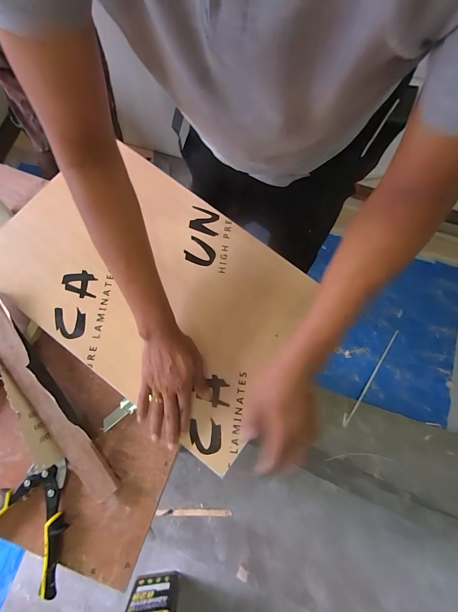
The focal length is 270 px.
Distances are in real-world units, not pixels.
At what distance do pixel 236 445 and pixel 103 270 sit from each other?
37.7 cm

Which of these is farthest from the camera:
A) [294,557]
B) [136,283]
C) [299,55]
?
[294,557]

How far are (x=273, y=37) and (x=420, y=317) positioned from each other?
1.524 meters

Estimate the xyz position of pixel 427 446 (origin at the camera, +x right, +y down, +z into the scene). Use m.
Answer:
(0.852, 0.613, 1.222)

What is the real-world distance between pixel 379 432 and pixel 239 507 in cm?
69.2

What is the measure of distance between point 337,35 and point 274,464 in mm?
395

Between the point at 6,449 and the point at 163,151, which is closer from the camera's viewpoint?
the point at 6,449

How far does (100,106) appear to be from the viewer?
28.8cm

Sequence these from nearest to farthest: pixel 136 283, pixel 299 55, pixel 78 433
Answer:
1. pixel 299 55
2. pixel 136 283
3. pixel 78 433

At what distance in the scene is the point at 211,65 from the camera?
226 mm

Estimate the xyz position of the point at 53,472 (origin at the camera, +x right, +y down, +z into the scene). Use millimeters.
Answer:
(-284, 268, 419)

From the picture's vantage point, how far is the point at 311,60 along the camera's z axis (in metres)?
0.198

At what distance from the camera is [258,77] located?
0.220 metres

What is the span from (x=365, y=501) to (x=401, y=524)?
0.534 feet

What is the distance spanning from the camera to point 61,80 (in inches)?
10.26

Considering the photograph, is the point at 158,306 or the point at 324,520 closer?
the point at 158,306

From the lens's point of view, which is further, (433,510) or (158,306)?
(433,510)

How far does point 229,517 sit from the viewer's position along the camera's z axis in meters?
1.097

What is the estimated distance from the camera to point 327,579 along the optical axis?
40.52 inches

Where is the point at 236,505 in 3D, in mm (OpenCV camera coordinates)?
(25, 821, 1105)

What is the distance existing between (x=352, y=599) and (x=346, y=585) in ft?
0.201

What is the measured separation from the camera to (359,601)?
3.416ft

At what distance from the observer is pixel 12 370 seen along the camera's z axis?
421mm
